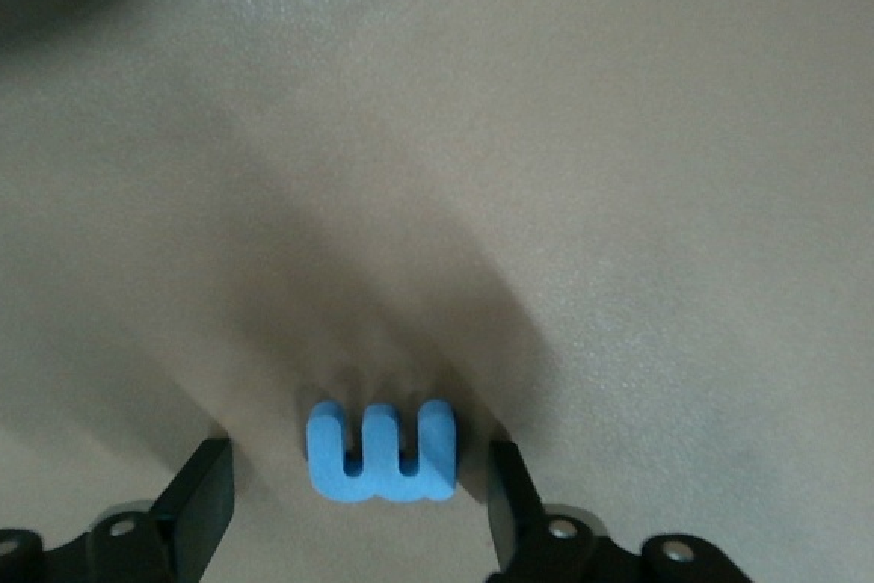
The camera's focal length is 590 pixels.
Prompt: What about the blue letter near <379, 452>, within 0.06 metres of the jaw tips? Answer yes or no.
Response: yes

